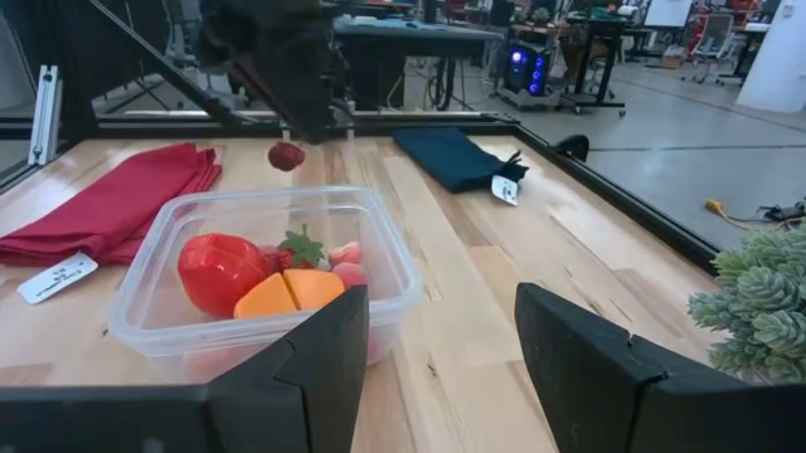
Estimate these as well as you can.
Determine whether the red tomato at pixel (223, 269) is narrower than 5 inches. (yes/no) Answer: yes
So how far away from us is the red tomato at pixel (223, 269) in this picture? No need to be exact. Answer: 11 inches
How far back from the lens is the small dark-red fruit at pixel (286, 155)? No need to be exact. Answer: 11 inches
